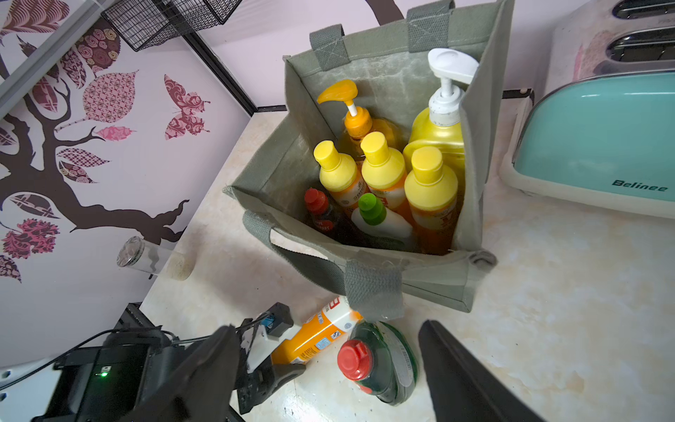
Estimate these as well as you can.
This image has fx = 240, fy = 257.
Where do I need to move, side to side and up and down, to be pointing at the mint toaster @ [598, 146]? 31.5 cm to the right, 1.9 cm up.
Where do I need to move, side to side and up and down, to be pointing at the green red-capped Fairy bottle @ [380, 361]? 5.1 cm to the right, 15.5 cm down.
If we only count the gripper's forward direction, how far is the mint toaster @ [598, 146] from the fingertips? 21.5 cm.
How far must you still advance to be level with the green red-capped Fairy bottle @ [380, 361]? 8.6 cm.
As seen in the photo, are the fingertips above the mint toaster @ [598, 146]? No.
